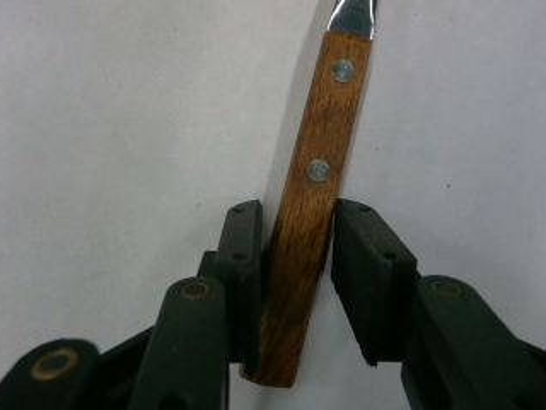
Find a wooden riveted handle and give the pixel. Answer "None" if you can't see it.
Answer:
(316, 171)
